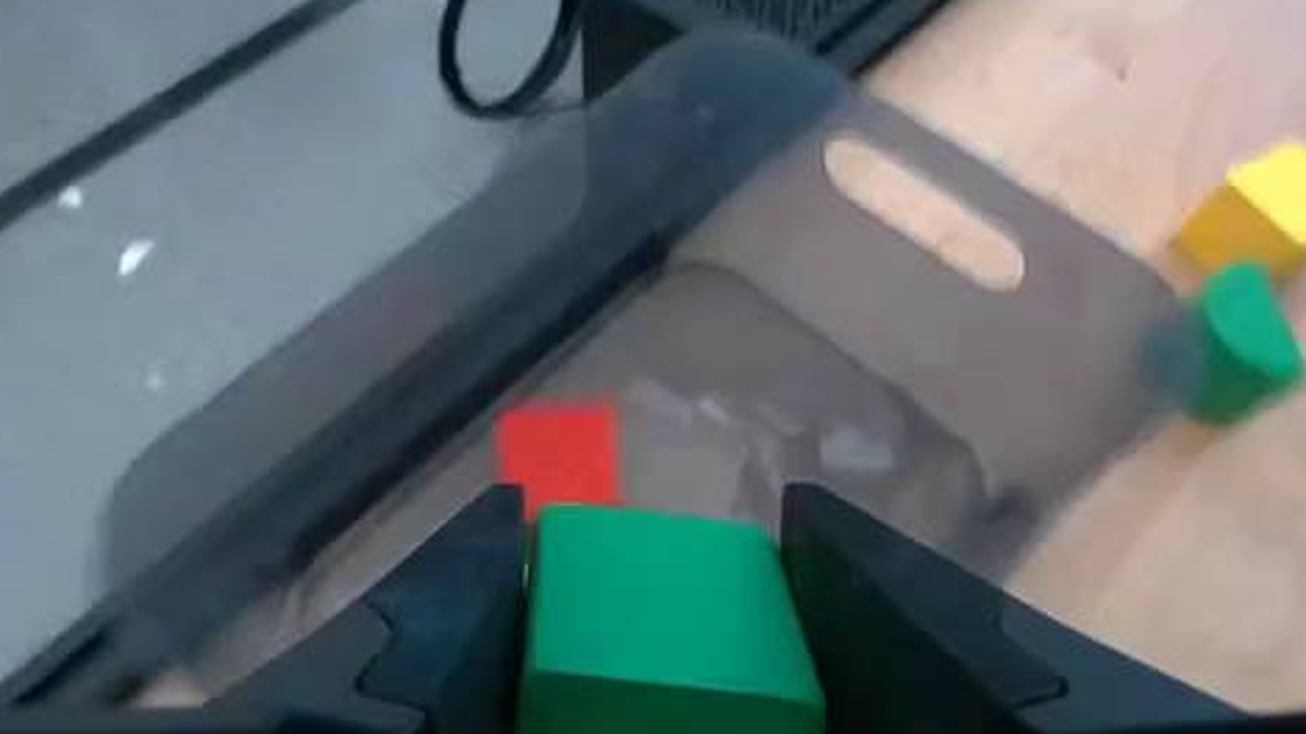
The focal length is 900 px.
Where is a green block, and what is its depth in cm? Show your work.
Position in the image: (659, 668)
Endpoints: (521, 685), (824, 724)
Span in the image = sqrt((824 - 521)**2 + (724 - 685)**2) = 305 px
Physical span ~ 2.7 cm
Depth = focal length * physical span / span in the image = 900 * 2.7 / 305 = 8.0 cm
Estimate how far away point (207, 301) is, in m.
1.296
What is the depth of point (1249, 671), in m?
0.226
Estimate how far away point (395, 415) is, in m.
0.245
